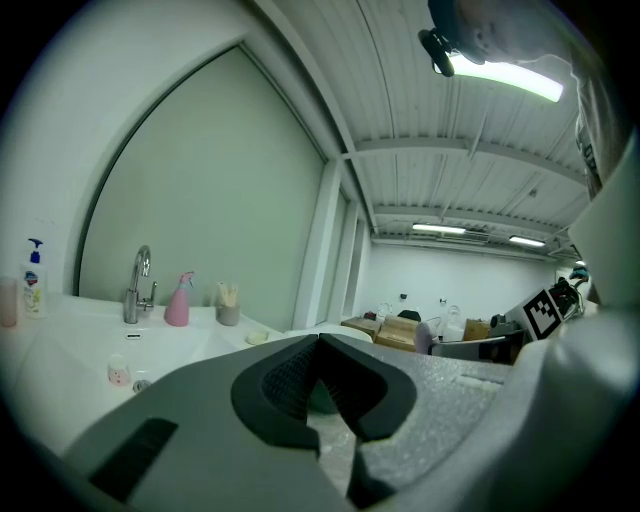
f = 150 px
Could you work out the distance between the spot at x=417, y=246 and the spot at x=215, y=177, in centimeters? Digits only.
465.7

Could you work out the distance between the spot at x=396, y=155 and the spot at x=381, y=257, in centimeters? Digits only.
290.5

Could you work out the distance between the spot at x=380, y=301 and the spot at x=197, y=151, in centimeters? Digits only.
449.2

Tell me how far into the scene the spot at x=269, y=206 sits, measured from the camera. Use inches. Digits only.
43.9

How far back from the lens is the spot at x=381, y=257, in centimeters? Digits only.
424.0

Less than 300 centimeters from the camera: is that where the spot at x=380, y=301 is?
No.

